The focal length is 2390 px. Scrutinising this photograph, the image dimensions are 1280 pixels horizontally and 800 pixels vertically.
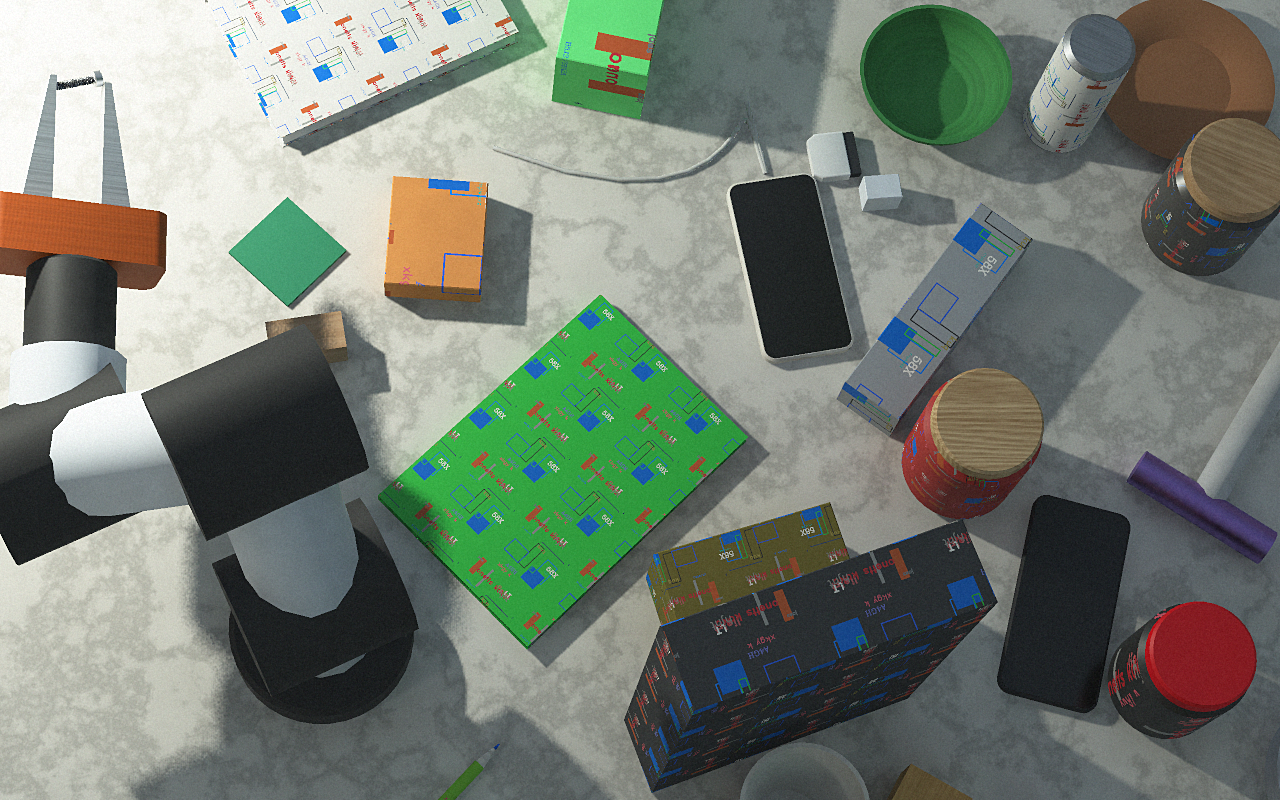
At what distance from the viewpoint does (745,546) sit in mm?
1636

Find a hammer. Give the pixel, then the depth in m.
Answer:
[1221,473], 1.728 m

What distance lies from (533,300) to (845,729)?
0.39m

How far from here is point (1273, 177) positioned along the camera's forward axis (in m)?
1.71

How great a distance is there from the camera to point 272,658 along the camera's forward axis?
1.51 metres

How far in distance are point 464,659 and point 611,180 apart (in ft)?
1.25

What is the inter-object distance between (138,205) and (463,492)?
0.33m

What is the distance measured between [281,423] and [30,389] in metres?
0.22

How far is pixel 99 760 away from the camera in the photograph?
162.6 centimetres

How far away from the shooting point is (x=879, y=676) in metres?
1.52

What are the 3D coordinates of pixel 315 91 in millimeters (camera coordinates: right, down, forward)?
(-242, -230, 1776)

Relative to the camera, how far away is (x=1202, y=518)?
172.1 centimetres

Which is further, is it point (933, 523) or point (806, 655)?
point (933, 523)

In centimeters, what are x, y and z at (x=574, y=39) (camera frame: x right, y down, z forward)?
(-4.8, -26.3, 174.2)

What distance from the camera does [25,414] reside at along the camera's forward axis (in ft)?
4.87

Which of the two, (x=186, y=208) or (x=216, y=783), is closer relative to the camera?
(x=216, y=783)

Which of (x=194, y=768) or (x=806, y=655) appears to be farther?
(x=194, y=768)

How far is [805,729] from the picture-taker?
1633 millimetres
